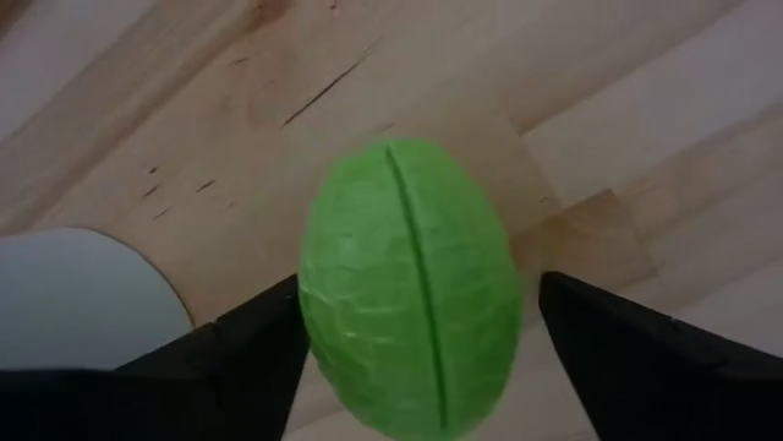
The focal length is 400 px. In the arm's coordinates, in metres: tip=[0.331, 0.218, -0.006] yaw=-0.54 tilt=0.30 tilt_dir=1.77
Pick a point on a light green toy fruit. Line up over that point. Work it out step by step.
Light green toy fruit: pixel (409, 295)
Where the gripper would land: (430, 293)
Offset right in the image ≈ 0.000 m
Offset up in the image ≈ 0.009 m
Image right, in the arm's axes = (cos(yaw), sin(yaw)) = (cos(-0.54), sin(-0.54)) = (0.858, -0.514)
Image up, in the arm's axes = (-sin(yaw), cos(yaw)) = (0.514, 0.858)
Move = offset right × image right + offset up × image up = 0.000 × (0.858, -0.514) + 0.009 × (0.514, 0.858) = (0.005, 0.008) m
New position = tip + move = (0.331, 0.218) + (0.005, 0.008) = (0.336, 0.226) m
Length of the move = √(0.005² + 0.008²) = 0.009 m
Lined up to begin with (within 0.02 m)? 0.009 < 0.02, so yes
